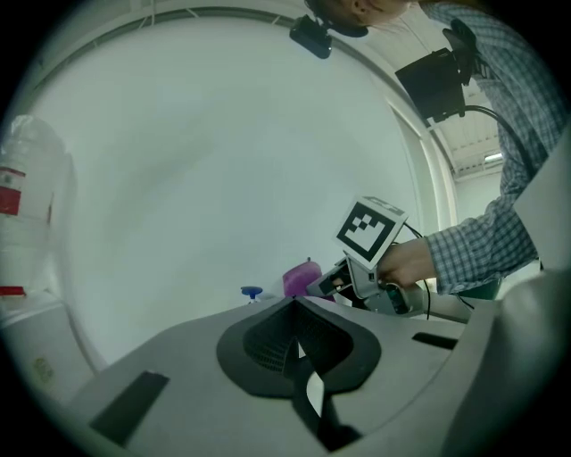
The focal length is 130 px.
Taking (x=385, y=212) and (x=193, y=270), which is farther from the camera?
(x=193, y=270)

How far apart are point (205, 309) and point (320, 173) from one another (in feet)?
1.421

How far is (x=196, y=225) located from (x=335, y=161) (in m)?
0.414

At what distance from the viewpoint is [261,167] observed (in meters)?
0.300

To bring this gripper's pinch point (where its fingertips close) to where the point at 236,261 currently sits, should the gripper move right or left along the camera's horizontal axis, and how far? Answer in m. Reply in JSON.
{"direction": "left", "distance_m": 0.113}

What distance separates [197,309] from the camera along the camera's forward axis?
0.223m

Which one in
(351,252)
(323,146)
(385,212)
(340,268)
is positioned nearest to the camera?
(385,212)

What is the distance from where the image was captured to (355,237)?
0.480ft

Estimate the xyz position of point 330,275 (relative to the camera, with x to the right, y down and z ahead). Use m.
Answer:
(0.062, 0.068, 0.184)

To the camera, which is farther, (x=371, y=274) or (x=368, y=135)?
(x=368, y=135)

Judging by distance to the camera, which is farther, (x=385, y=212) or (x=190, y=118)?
(x=190, y=118)

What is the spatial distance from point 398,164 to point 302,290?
765 mm

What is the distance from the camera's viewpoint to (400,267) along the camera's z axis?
0.135 m

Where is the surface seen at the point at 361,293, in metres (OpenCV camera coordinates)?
(0.095, 0.083, 0.150)

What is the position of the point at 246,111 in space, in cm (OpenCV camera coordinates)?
(-11.4, -32.7, 29.6)

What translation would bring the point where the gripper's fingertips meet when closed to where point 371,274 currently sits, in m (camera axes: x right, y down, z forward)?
(0.088, -0.001, 0.025)

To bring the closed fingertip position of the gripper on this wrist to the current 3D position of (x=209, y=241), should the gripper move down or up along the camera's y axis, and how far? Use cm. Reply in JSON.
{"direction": "up", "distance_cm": 2.7}

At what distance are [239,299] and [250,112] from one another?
47.7cm

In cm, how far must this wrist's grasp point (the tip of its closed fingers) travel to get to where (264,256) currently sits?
18.5

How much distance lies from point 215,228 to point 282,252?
0.153m

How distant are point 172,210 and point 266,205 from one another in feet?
0.661

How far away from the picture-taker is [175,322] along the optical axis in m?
0.199

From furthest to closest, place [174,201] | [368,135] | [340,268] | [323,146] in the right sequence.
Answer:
[368,135] → [323,146] → [174,201] → [340,268]

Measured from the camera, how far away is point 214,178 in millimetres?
262

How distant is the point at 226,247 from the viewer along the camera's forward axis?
0.260 m

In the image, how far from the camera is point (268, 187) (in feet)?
0.989

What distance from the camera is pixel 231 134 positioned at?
0.279m
